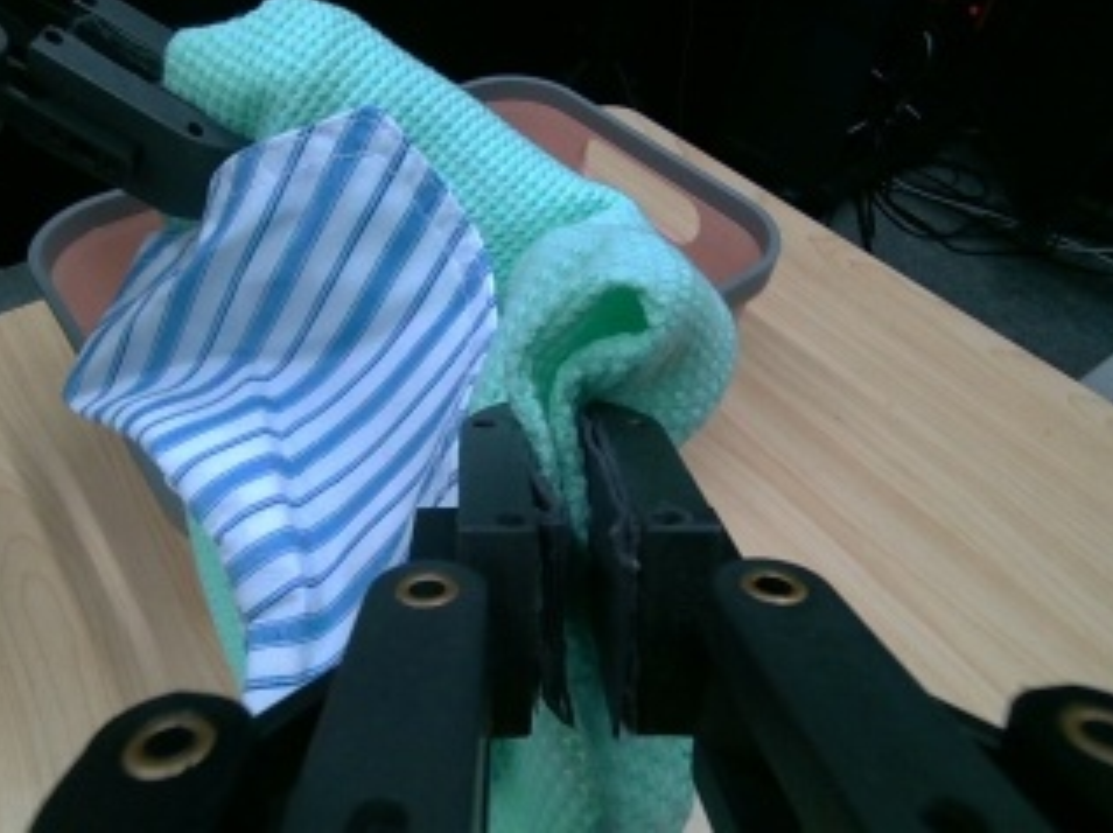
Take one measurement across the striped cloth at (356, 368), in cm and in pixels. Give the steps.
Real size: about 6.2 cm
Opposite edges: (170, 479), (492, 288)
Size in pixels = sqrt((492 - 170)^2 + (479 - 288)^2) = 374 px
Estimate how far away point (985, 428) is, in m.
0.376
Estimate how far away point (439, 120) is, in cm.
13.0
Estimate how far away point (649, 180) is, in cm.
37.6
